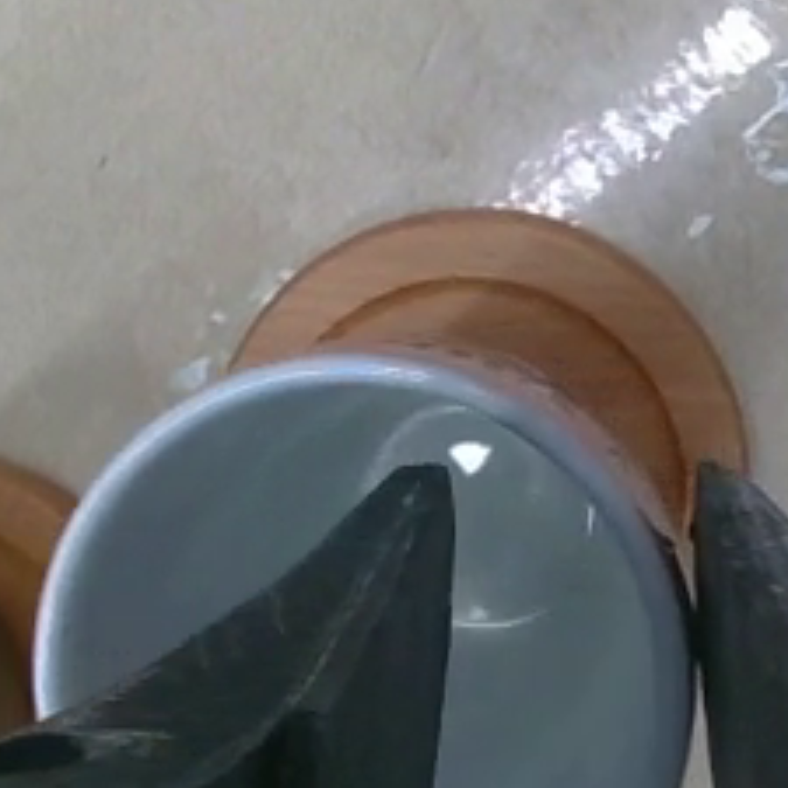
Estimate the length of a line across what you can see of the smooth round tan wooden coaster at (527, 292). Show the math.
Real size ~ 7.4 cm
Opposite edges: (312, 263), (741, 417)
Size in the image = sqrt((741 - 312)**2 + (417 - 263)**2) = 456 px
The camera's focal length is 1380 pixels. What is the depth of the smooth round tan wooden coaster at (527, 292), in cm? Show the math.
Distance from the camera = focal length * real size / size in the image = 1380 * 7.4 / 456 = 22.4 cm
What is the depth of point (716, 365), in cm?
22.2
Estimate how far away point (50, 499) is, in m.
0.234
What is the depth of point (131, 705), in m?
0.084
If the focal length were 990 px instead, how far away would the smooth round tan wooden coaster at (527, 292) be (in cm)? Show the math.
Distance from the camera = focal length * real size / size in the image = 990 * 7.4 / 456 = 16.1 cm
